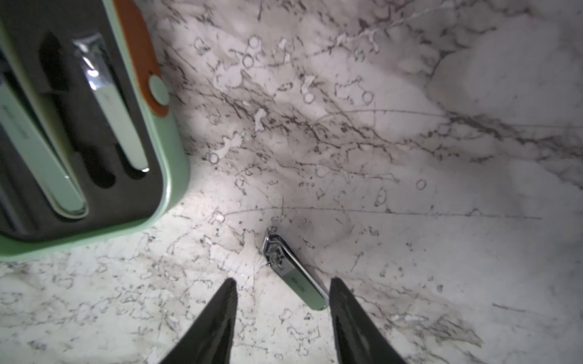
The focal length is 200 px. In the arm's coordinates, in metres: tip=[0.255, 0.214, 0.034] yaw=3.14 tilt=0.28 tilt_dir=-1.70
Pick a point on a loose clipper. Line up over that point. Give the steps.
Loose clipper: pixel (293, 271)
Spot straight below the gripper: (284, 270)
Gap right in the picture ≈ 0.005 m
Gap up in the picture ≈ 0.000 m
Picture right, in the arm's axes = (cos(yaw), sin(yaw)) = (cos(3.14), sin(3.14)) = (-1.000, 0.002)
Picture up, in the arm's axes = (-sin(yaw), cos(yaw)) = (-0.002, -1.000)
Move = gap right × picture right + gap up × picture up = 0.005 × (-1.000, 0.002) + 0.000 × (-0.002, -1.000) = (-0.005, 0.000) m
Goal = tip + move = (0.255, 0.214) + (-0.005, 0.000) = (0.250, 0.214) m
Length of the move = √((-0.005)² + 0.000²) = 0.005 m
Lined up to begin with (within 0.02 m)? 0.005 < 0.02, so yes
